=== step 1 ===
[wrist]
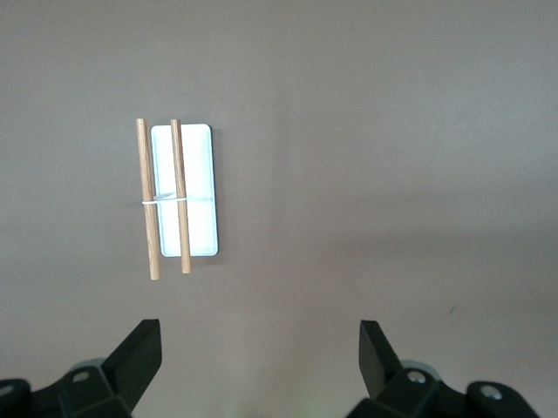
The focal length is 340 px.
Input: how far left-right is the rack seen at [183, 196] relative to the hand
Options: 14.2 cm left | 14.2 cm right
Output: 14.2 cm left
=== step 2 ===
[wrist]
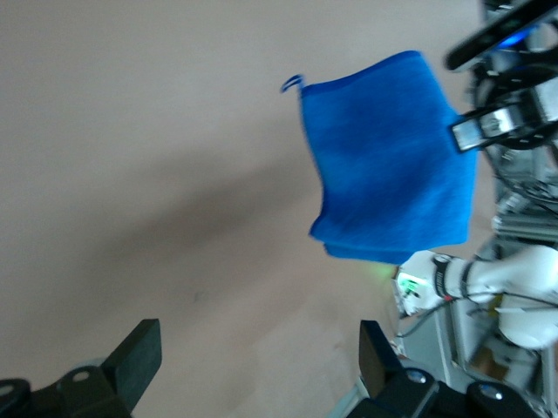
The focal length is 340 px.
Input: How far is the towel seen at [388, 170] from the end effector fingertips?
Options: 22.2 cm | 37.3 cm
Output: 22.2 cm
